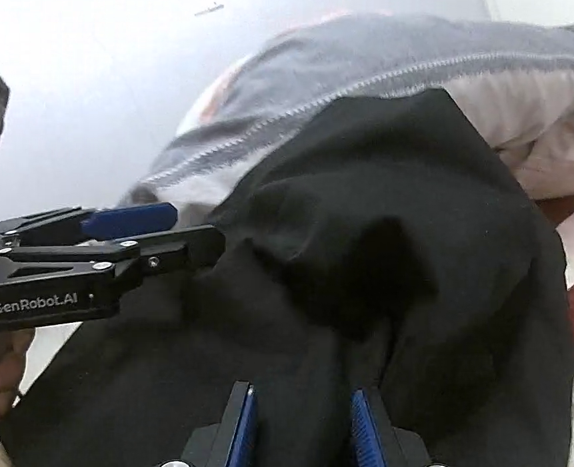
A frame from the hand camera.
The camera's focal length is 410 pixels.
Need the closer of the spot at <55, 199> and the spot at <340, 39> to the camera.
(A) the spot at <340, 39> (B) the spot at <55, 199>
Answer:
A
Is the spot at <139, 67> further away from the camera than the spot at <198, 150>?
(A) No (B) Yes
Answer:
B
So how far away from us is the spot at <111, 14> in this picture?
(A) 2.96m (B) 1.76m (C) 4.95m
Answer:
B
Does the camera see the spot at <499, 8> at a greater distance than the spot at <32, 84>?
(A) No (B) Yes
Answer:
B
